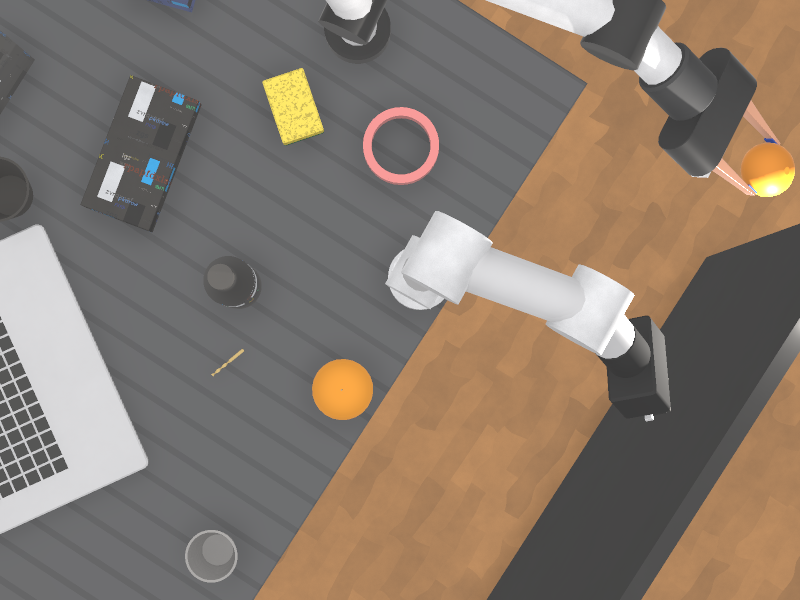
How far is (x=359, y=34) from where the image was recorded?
6.884 ft

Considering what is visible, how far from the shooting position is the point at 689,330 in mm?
2713

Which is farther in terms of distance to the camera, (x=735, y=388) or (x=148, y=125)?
(x=148, y=125)

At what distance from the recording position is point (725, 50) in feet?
6.21

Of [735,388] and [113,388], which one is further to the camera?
[113,388]

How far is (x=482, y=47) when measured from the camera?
228.2cm

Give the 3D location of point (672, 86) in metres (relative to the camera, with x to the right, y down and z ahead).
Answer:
(0.284, -0.223, 1.833)

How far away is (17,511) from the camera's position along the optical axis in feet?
7.37

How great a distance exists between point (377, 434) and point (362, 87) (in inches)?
36.51

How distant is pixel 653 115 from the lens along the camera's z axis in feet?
10.09

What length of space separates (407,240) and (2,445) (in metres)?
0.58

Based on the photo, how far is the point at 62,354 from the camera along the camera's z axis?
2254 mm

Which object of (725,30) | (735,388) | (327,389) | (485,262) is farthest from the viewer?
(725,30)

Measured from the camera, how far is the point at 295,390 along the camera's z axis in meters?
2.27

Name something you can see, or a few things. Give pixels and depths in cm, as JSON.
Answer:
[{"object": "cup", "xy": [211, 556], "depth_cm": 225.2}, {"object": "box", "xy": [141, 153], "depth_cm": 224.0}]

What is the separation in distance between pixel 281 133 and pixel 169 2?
222 millimetres

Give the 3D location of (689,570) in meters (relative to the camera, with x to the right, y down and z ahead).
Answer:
(0.502, 0.469, 3.046)

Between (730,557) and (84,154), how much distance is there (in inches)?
55.11
